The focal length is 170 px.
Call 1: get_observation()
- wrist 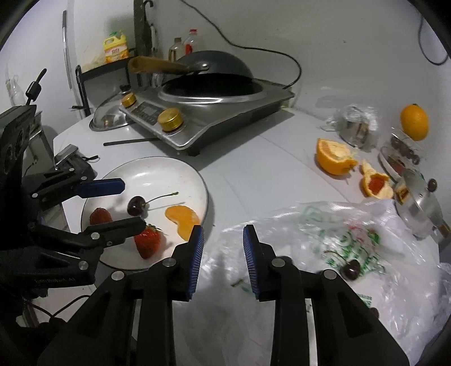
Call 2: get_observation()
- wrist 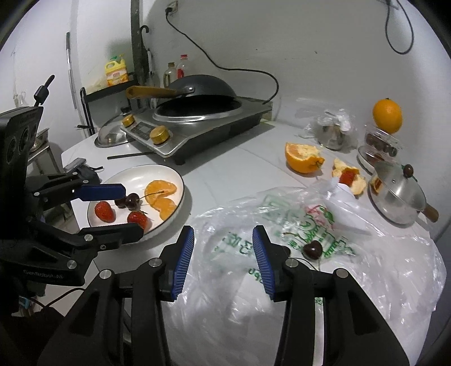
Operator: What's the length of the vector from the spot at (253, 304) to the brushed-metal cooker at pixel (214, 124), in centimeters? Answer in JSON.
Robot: {"estimate_cm": 34.6}
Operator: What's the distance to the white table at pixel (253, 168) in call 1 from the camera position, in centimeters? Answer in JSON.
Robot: {"estimate_cm": 30.2}
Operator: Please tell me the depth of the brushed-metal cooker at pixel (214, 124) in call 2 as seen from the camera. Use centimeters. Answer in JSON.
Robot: {"estimate_cm": 36.9}
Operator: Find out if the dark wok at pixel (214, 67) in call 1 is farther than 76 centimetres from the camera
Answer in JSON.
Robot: {"estimate": false}
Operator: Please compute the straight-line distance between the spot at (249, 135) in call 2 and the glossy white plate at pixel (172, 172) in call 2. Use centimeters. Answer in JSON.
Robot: {"estimate_cm": 29.3}
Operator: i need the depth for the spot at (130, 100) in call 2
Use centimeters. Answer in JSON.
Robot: {"estimate_cm": 102.9}
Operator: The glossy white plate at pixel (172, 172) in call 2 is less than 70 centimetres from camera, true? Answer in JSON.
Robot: {"estimate": true}
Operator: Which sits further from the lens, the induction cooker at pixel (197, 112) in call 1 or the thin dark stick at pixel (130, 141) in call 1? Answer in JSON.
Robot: {"estimate": "thin dark stick"}
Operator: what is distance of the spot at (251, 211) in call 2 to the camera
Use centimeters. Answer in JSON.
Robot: {"estimate_cm": 24.3}
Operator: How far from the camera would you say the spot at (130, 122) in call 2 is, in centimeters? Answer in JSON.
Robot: {"estimate_cm": 44.3}
